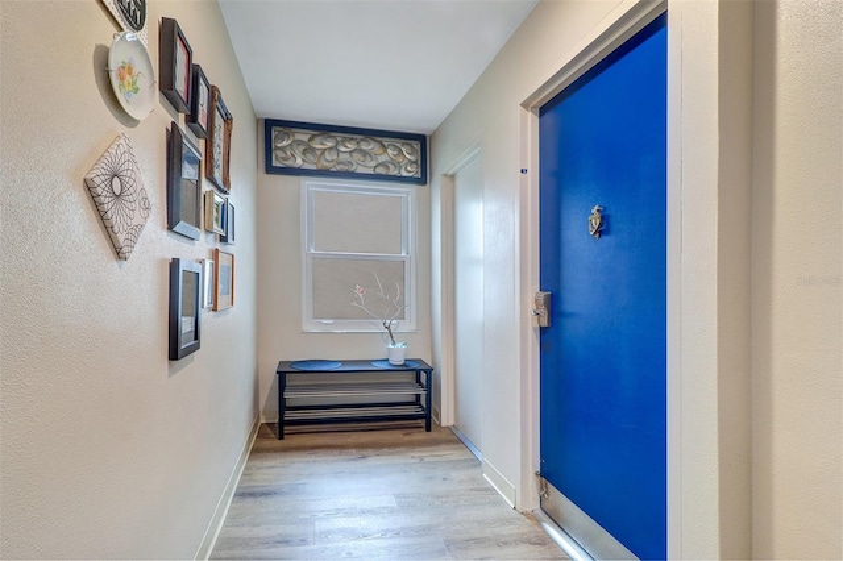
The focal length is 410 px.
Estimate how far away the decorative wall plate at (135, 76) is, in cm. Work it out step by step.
Endpoints: (122, 32), (141, 121)
Actual size ≈ 22.1 cm
Size in pixels = √((141 − 122)² + (121 − 32)²) = 91 px
Distance = focal length × actual size / size in pixels = 410 × 22.1 / 91 = 99.6 cm
